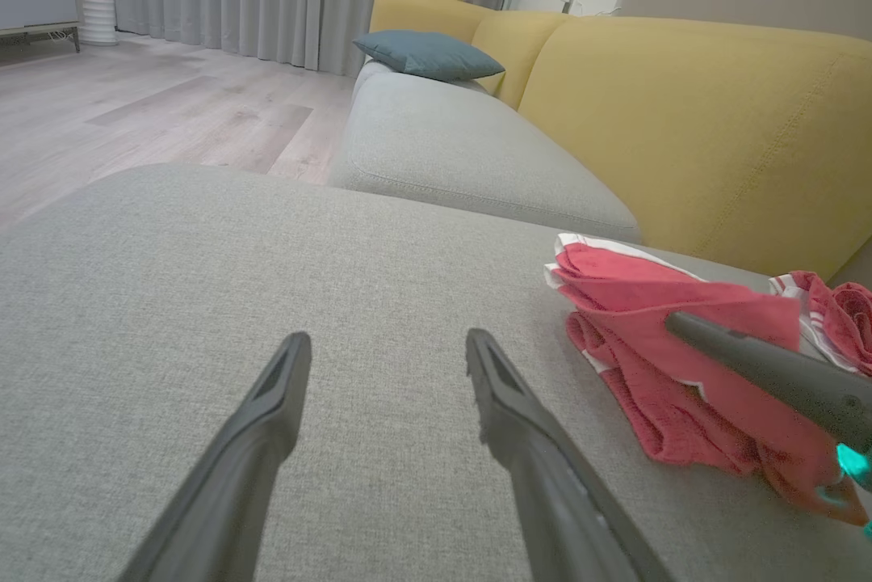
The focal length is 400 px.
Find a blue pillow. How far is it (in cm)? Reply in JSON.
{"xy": [430, 55], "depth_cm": 150.8}
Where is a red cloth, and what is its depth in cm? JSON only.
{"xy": [721, 425], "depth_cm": 20.4}
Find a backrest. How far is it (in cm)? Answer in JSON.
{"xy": [731, 122], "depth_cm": 59.4}
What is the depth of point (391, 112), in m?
0.862
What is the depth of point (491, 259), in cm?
35.6
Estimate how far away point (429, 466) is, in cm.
19.3
